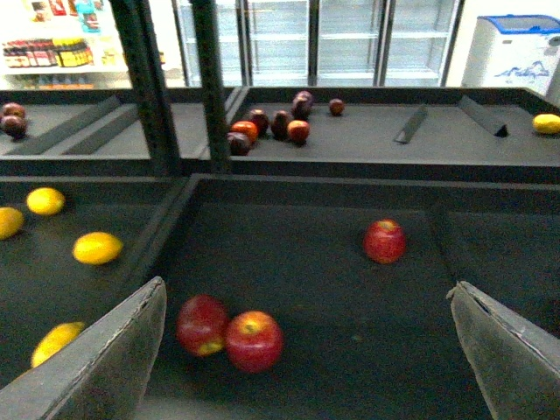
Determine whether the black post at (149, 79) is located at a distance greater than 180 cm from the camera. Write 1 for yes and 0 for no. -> 0
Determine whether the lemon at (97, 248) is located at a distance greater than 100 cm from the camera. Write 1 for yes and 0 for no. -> 0
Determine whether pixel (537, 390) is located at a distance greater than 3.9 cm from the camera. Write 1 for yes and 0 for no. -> 1
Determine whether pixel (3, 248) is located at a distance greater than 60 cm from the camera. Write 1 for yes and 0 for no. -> 1
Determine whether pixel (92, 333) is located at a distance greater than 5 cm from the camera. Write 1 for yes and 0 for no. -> 1
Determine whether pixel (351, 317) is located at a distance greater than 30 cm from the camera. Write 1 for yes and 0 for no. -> 1
